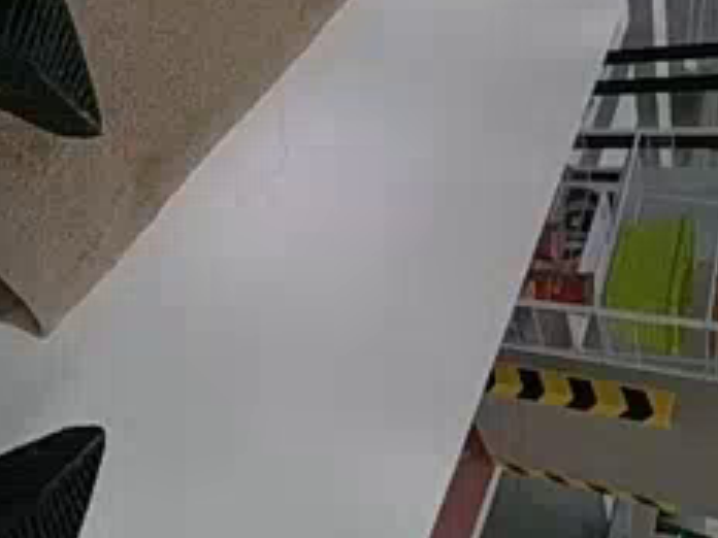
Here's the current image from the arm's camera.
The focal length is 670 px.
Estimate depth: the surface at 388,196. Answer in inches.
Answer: 19.9 inches.
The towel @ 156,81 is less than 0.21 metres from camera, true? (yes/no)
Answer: No.
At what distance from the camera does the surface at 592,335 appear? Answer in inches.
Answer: 93.4 inches.
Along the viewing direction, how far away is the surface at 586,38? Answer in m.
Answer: 0.893 metres.
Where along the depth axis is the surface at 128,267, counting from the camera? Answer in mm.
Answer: 315 millimetres.
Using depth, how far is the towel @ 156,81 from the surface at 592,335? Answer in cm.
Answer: 229.5 centimetres.
